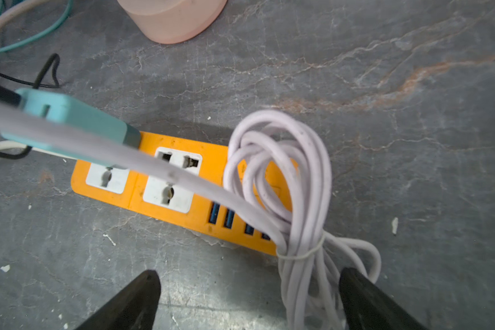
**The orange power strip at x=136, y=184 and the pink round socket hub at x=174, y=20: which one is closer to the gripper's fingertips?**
the orange power strip

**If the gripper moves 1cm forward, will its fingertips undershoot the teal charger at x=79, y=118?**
yes

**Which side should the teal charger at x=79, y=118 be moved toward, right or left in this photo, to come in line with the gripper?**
right

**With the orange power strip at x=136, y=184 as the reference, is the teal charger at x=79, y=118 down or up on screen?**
up

